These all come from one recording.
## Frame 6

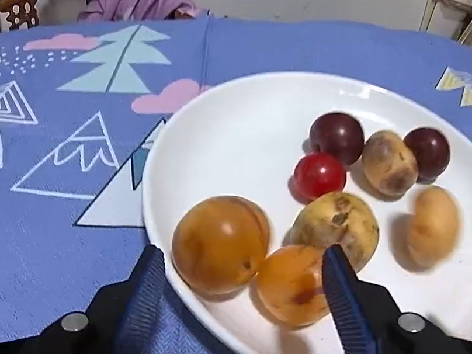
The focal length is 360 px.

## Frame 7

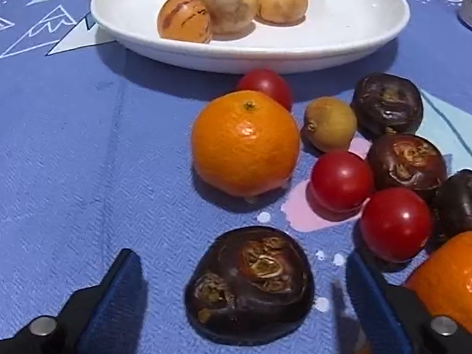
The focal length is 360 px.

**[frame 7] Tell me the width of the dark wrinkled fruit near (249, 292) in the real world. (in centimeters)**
4.3cm.

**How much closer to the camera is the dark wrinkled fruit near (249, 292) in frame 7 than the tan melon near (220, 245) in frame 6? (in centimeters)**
3.2cm.

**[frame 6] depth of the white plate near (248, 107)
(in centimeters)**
27.0cm.

